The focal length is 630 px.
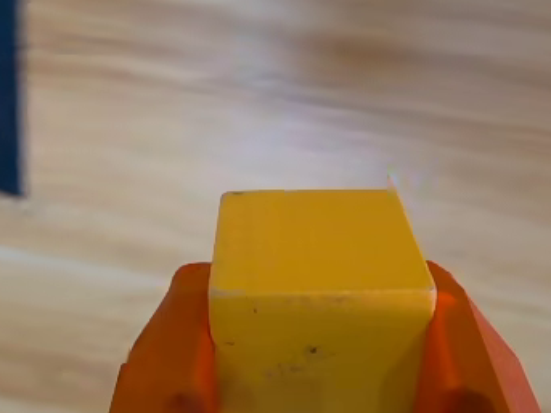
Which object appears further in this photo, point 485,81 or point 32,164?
point 32,164

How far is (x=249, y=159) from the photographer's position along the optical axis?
264 millimetres

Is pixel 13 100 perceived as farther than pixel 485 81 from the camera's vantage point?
Yes

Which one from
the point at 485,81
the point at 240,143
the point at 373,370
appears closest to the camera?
the point at 373,370

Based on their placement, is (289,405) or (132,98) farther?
(132,98)

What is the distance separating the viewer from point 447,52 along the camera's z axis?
23.8 cm

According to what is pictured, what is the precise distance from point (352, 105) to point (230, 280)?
0.482 feet

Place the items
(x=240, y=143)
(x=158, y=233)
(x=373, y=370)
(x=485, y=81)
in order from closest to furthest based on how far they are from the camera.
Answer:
(x=373, y=370) < (x=485, y=81) < (x=240, y=143) < (x=158, y=233)

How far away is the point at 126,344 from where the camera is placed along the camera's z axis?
1.012 ft

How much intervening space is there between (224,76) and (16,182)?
0.348 ft

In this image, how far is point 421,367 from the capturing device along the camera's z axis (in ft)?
0.40

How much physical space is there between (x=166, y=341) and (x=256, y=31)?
0.16 metres

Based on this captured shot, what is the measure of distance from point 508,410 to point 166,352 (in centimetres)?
5.9

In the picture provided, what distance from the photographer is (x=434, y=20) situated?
0.769ft

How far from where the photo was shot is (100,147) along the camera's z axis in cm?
26.8

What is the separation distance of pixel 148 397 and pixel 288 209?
53mm

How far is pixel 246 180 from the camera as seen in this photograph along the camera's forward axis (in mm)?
267

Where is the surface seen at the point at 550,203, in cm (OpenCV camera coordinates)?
(11.3, -0.1, 25.7)

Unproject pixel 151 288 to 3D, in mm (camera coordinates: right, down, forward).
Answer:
(-58, 38, 294)

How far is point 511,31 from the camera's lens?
23.3 cm

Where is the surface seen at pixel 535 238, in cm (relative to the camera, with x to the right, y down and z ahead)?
(11.0, 1.4, 26.4)

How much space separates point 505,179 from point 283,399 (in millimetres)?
165

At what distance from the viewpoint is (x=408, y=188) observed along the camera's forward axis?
0.857 ft
